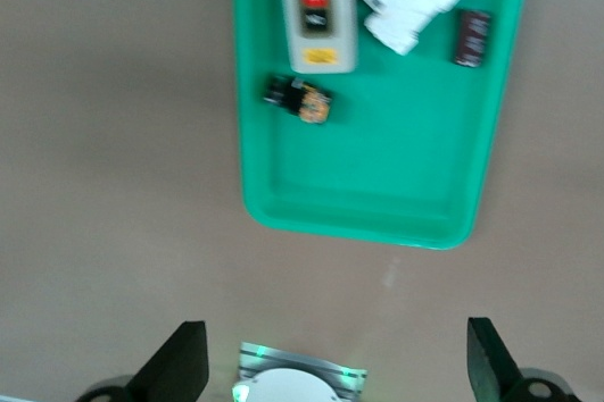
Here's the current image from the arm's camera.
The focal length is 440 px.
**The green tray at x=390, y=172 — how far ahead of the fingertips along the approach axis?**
About 13.2 inches

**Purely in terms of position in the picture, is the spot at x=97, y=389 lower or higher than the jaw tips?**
Lower

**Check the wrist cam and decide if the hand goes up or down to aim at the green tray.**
Up

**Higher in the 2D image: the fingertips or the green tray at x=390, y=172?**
The green tray at x=390, y=172

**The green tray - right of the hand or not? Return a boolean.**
True

